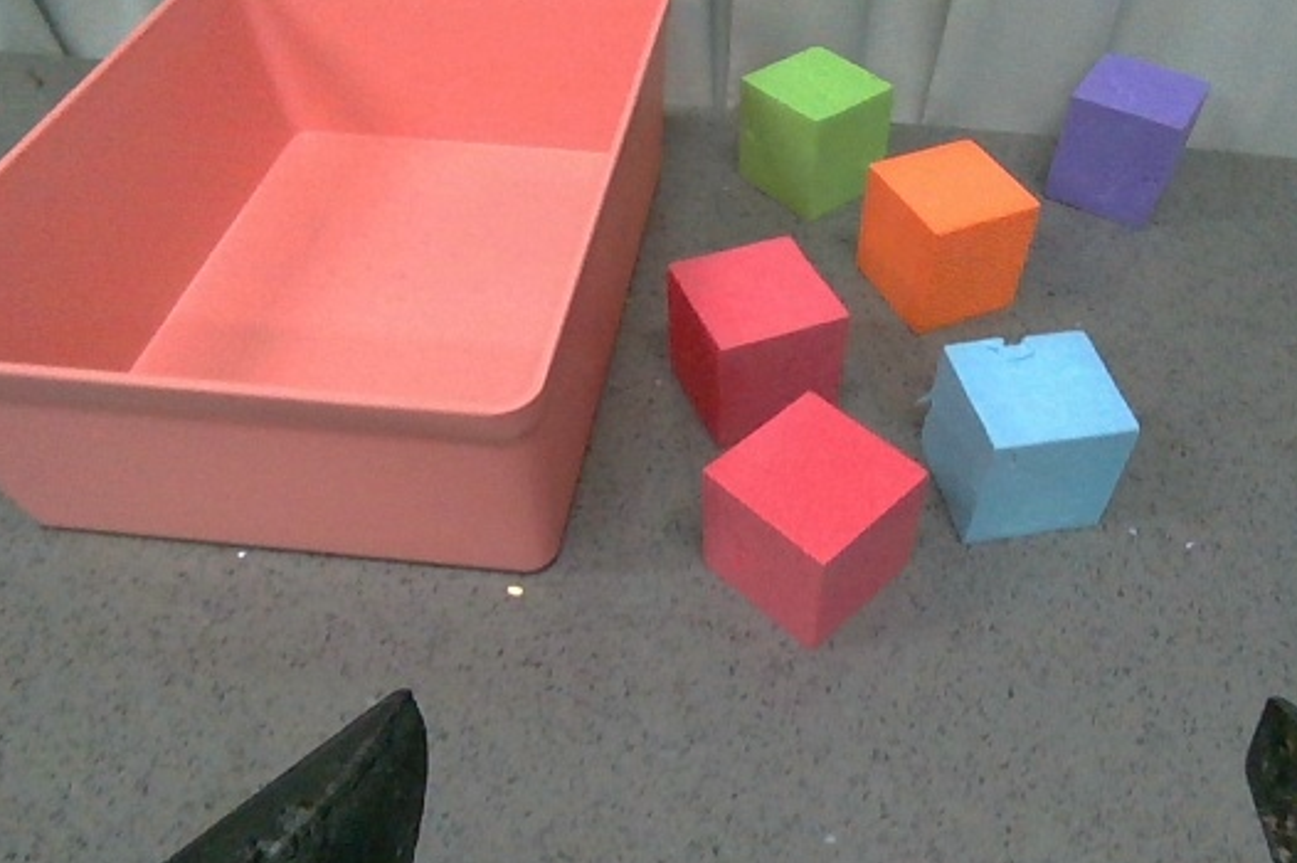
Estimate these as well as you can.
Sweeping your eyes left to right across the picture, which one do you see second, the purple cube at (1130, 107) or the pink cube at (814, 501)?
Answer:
the purple cube
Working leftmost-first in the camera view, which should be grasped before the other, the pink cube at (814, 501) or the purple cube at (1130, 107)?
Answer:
the pink cube
